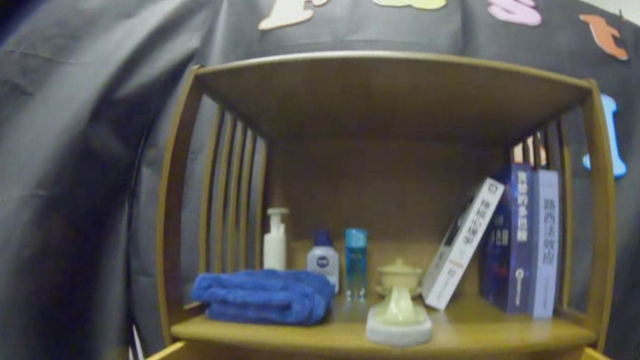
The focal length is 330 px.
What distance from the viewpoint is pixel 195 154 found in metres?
0.852

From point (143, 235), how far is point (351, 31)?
0.839 m

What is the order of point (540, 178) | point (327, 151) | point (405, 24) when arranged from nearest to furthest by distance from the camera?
point (540, 178), point (327, 151), point (405, 24)

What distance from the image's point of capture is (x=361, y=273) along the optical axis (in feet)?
1.878

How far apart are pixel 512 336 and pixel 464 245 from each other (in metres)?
0.197

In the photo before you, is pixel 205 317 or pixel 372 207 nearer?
pixel 205 317

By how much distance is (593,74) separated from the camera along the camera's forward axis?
76.2 centimetres

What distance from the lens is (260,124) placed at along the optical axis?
2.114 ft

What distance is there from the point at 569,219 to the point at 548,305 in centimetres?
15.2

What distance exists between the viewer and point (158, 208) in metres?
0.371

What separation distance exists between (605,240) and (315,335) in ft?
1.228

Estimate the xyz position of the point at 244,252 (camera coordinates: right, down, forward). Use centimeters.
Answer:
(-14.6, 14.6, 59.7)

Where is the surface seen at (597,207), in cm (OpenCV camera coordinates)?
(33.3, 1.6, 30.1)

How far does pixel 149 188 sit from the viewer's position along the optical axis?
0.788 metres

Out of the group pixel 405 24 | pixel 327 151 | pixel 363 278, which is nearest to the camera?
pixel 363 278

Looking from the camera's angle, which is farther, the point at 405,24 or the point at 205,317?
the point at 405,24

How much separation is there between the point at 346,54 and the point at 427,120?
0.246 m

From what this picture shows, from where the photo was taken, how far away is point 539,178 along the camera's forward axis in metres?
0.415

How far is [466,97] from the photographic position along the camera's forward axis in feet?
1.510

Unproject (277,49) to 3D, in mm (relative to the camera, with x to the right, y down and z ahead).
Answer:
(-156, -460, 931)

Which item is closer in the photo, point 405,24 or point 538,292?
point 538,292

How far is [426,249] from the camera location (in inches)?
25.20

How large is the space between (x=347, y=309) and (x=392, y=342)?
18.1 centimetres
